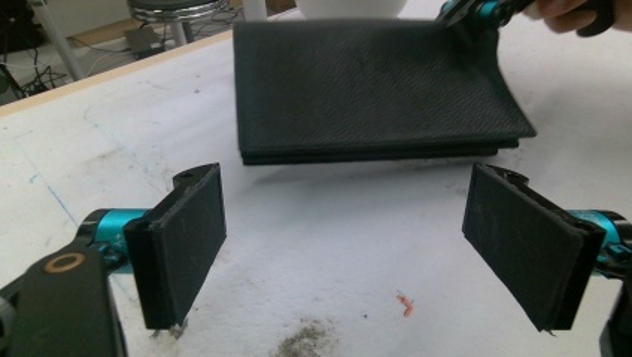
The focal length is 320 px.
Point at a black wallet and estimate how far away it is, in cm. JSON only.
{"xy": [362, 89], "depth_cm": 22.2}
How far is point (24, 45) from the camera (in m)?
1.746
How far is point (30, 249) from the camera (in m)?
0.187
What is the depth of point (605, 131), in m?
0.264
